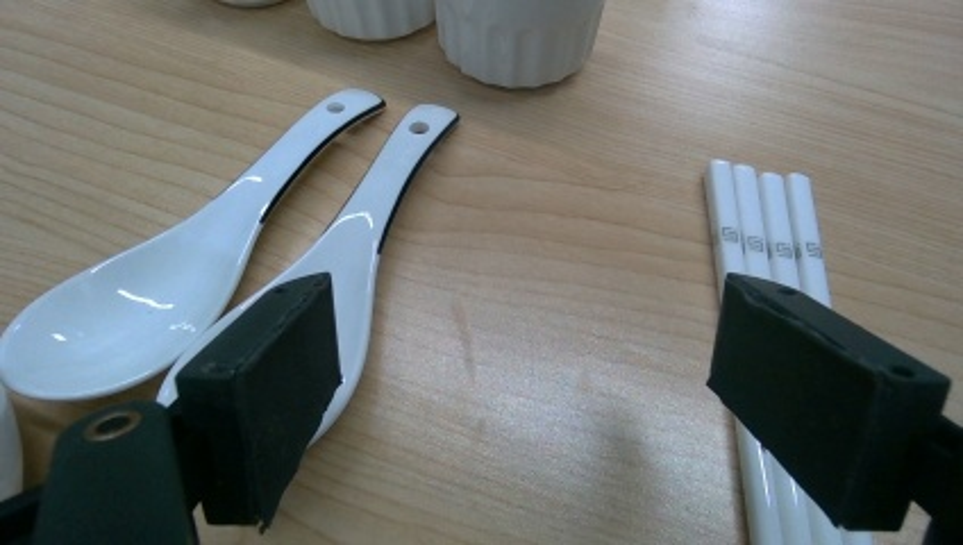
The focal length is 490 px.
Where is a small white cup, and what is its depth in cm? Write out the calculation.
Position in the image: (518, 42)
Edges: (441, 44), (593, 44)
Apparent span = 593 - 441 = 152 px
Physical span ≈ 5.6 cm
Distance from the camera = focal length · physical span / apparent span = 490 · 5.6 / 152 = 18.1 cm
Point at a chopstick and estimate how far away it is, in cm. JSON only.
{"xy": [766, 244], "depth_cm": 14.8}
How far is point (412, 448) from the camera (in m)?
0.125
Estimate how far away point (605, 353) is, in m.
0.137
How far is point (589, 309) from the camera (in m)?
0.144
